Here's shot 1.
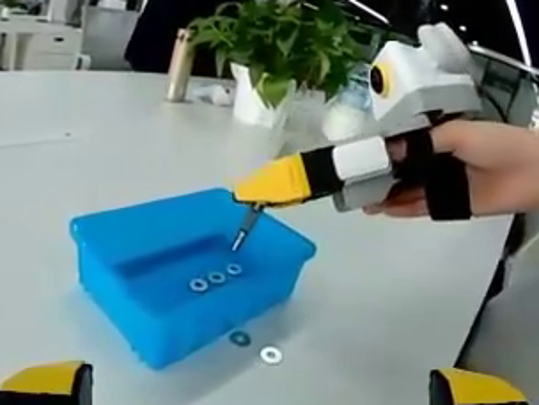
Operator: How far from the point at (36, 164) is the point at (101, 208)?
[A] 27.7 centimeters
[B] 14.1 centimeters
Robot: B
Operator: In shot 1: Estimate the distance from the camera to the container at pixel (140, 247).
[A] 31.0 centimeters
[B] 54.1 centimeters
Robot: A
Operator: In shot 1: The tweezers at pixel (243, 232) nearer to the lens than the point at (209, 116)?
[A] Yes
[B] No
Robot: A
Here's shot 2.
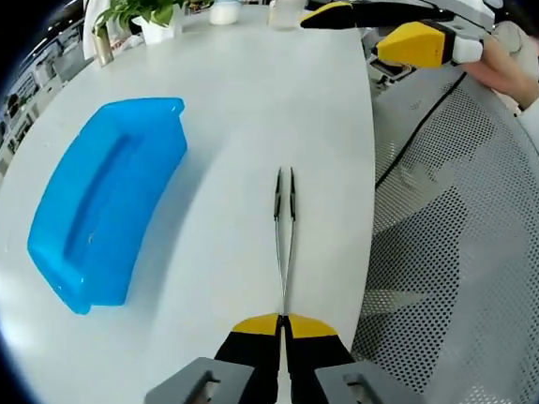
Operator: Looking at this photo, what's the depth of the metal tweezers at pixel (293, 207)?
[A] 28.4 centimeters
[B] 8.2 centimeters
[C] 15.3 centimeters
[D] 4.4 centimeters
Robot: C
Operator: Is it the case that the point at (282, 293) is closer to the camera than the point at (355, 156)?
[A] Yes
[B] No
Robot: A
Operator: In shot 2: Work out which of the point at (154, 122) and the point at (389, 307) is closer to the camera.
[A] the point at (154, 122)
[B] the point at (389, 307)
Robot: B
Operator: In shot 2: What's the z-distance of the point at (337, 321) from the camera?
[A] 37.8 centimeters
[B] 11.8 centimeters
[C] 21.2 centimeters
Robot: B
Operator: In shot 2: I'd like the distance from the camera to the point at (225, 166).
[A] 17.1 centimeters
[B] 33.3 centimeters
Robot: A
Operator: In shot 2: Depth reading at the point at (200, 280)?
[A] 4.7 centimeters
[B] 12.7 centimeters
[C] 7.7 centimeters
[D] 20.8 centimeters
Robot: B
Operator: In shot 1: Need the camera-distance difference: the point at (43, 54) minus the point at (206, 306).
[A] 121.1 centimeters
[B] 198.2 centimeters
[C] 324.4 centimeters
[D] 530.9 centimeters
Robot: B
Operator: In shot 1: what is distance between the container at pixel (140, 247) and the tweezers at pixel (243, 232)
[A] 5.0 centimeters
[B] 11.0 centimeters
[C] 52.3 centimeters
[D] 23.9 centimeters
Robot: B
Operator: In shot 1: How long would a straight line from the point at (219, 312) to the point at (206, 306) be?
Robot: 1.8 centimeters
